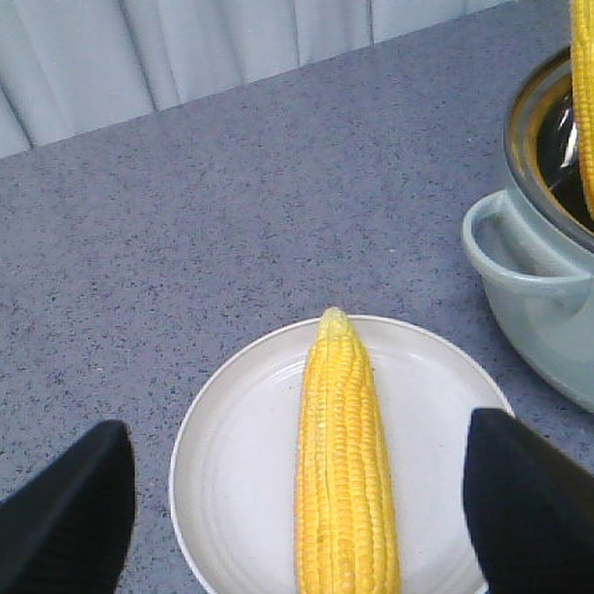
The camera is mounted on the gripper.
How much approach distance remains between the fingertips and the corn at <346, 547>, in metres?
=> 0.143m.
What's the planar correction from the current tool axis to the corn at <346, 547>, in metres?
=> 0.025m right; 0.155m down.
